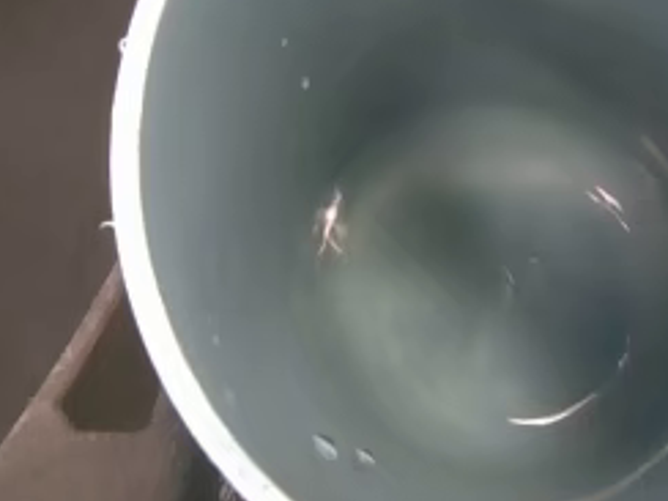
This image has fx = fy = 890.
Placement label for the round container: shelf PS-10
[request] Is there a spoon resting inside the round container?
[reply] No, there is no spoon inside the container.
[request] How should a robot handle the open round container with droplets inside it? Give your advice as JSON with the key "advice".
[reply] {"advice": "Grip it gently but firmly and keep it upright, since there are drops inside and it may be slippery."}
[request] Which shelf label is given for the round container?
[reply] Shelf PS-10
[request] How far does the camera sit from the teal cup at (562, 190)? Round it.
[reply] 15 centimetres
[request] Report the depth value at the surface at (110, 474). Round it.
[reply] 9 centimetres
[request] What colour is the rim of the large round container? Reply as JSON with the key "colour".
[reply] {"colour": "white"}
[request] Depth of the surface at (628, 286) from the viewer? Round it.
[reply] 15 centimetres
